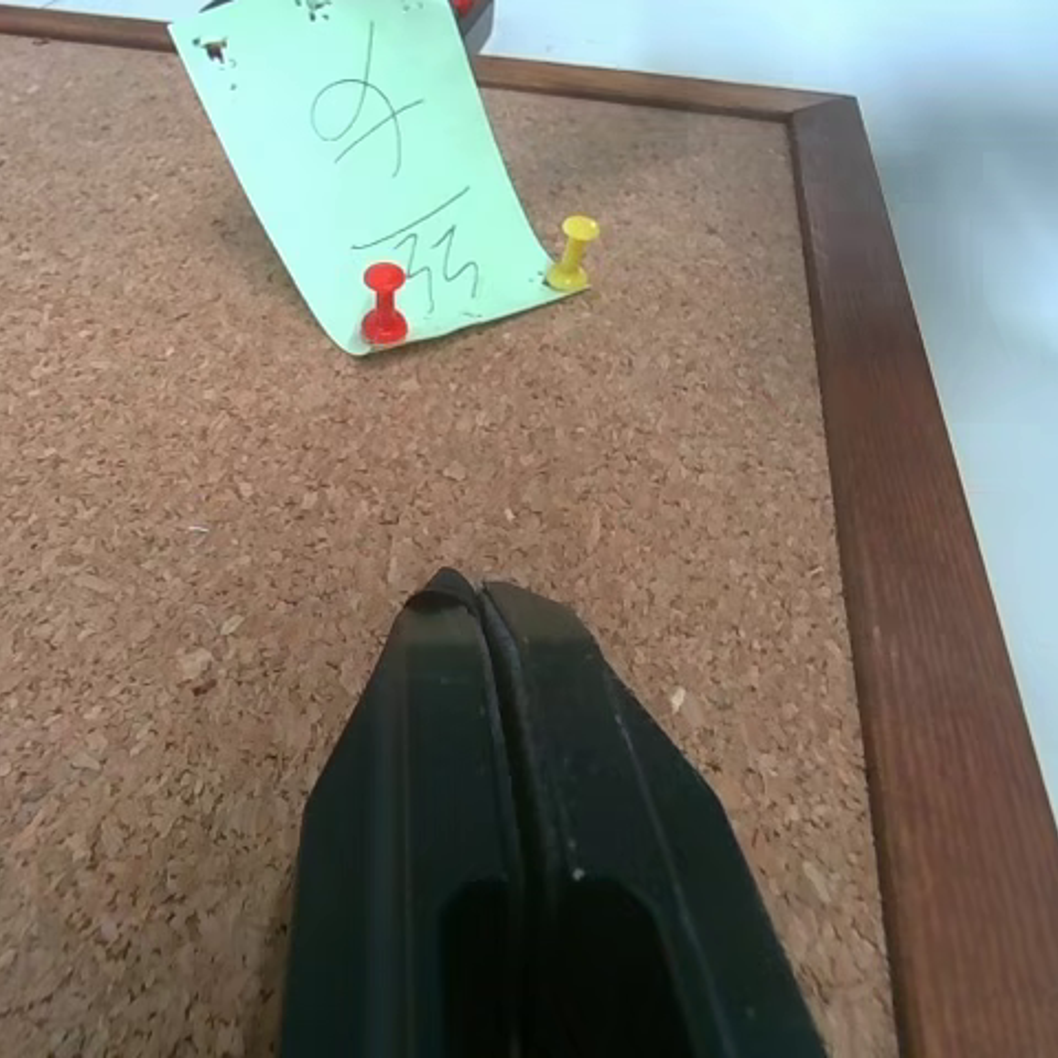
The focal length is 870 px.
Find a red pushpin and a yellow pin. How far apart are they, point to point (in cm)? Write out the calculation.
Red pushpin: at (384, 325), depth ≈ 15.2 cm
Yellow pin: at (565, 276), depth ≈ 16.6 cm
Gap in the image plane ≈ 3.6 cm
Depth gap = 16.6 - 15.2 = 1.4 cm
Distance = sqrt(gap in the image plane^2 + depth gap^2) = sqrt(3.6^2 + 1.4^2) = 3.9 cm
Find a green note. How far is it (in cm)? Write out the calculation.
Position in the image: (344, 109)
Edge pixels: (254, 204), (484, 114)
Size in pixels = sqrt((484 - 254)^2 + (204 - 114)^2) = 247 px
True size ≈ 4.9 cm
Distance = focal length * true size / size in pixels = 870 * 4.9 / 247 = 17.3 cm
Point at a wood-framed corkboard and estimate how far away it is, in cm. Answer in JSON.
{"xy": [986, 937], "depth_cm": 8.4}
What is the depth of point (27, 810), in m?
0.09
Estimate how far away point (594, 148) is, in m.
0.21
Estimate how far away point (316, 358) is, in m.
0.15
